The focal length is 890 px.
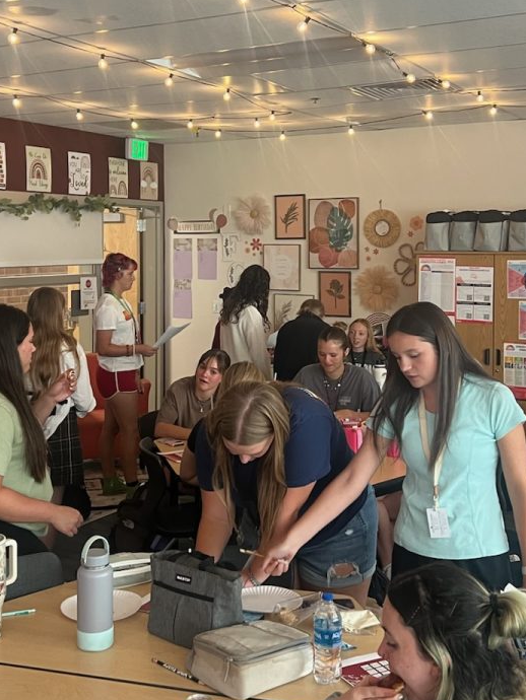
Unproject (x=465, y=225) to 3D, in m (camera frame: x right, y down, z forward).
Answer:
(1.76, -1.09, 7.69)

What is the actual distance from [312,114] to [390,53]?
2.41m

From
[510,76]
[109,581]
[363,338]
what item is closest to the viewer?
[109,581]

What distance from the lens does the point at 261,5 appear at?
415 cm

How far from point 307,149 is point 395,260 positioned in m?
1.45

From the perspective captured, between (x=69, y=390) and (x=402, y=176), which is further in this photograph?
(x=402, y=176)

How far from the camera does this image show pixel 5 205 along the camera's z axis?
7.54 m

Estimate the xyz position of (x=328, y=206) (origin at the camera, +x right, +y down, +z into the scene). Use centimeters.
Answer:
(65, -143, 875)

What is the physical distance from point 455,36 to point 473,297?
126 inches

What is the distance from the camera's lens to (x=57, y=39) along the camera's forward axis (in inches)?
188

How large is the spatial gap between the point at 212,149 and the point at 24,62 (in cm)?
402

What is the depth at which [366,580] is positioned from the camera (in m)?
3.14

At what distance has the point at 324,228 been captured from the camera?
8.80 metres

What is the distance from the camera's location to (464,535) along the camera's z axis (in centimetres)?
287

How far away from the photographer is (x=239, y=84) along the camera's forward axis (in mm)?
6222

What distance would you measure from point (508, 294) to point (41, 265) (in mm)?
4143

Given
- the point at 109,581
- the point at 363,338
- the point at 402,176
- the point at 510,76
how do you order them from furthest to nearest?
the point at 402,176 → the point at 363,338 → the point at 510,76 → the point at 109,581

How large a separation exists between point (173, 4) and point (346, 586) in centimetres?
275

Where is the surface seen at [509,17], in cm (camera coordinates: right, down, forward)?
(126, -169, 441)

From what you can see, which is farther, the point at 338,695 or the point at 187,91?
the point at 187,91

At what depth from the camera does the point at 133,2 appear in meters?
4.07

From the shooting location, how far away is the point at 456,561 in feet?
9.49

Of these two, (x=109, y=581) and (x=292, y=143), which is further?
(x=292, y=143)
